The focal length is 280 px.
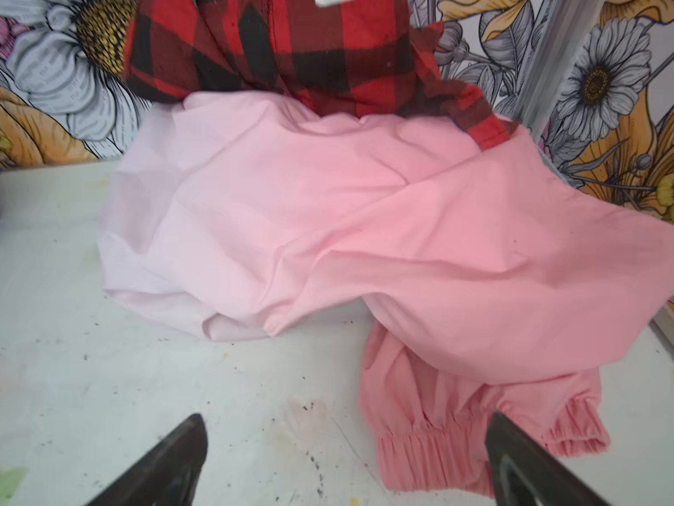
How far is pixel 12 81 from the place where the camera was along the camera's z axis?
0.41 m

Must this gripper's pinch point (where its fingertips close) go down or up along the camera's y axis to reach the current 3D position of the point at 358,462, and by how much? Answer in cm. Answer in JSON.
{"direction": "down", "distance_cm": 7.9}

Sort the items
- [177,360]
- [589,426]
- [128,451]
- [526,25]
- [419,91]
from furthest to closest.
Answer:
[526,25] > [419,91] > [177,360] > [128,451] > [589,426]

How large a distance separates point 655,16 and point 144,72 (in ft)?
1.57

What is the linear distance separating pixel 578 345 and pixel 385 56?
0.22 meters

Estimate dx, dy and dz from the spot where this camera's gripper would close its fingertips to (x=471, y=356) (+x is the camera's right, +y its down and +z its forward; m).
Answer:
(0.066, -0.005, 0.047)

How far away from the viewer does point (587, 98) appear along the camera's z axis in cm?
35.7

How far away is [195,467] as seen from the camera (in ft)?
0.28

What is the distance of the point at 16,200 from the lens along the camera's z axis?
1.354ft

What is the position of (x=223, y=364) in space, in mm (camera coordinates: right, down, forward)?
(-95, 88, 238)

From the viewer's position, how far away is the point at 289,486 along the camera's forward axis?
18.2 cm

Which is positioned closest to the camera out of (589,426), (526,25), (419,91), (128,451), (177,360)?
(589,426)

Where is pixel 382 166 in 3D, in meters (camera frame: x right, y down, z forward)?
(0.032, -0.055, 0.197)

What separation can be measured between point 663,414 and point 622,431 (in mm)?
34

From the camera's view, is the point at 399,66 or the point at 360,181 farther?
the point at 399,66

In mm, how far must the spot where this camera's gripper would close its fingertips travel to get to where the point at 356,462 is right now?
123

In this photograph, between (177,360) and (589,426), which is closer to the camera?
(589,426)

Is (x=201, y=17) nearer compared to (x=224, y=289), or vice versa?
(x=224, y=289)

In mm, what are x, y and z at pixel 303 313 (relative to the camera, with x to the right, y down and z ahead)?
(-19, 33, 161)

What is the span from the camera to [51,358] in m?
0.26

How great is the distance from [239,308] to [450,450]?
0.14 metres

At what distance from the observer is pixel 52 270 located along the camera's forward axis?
1.062 feet

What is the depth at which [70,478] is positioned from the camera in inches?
7.81

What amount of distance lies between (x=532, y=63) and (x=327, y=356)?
0.47 meters

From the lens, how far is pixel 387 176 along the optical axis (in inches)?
7.67

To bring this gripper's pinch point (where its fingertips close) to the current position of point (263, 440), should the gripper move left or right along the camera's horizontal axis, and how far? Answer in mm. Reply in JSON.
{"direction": "left", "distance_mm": 55}

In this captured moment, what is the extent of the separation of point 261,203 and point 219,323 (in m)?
0.09
